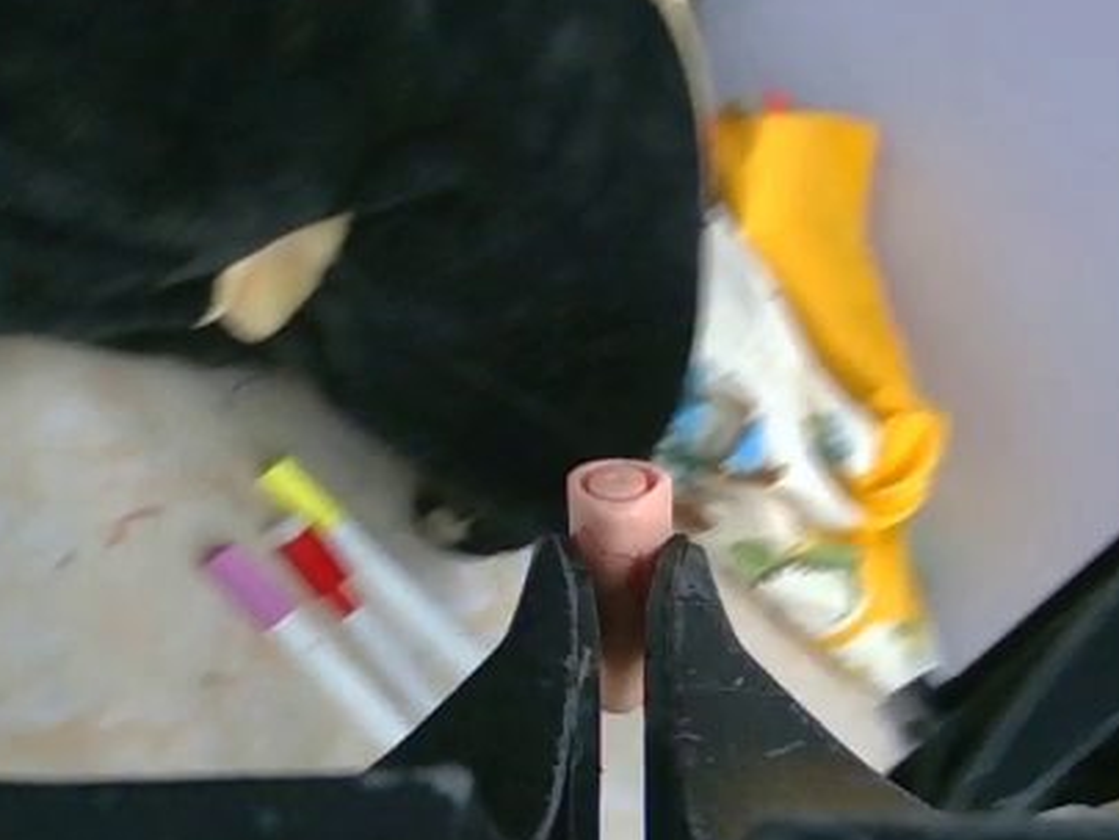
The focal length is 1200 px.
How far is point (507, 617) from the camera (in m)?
0.486
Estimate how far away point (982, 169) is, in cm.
77.2
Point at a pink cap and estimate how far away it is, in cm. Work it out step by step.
Pixel: (238, 570)
Opposite edges: (216, 551), (284, 620)
Apparent span = √((284 − 216)² + (620 − 551)²) = 97 px
Real span ≈ 3.1 cm
Distance from the camera = focal length × real span / apparent span = 1200 × 3.1 / 97 = 38.4 cm
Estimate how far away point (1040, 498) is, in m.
0.744
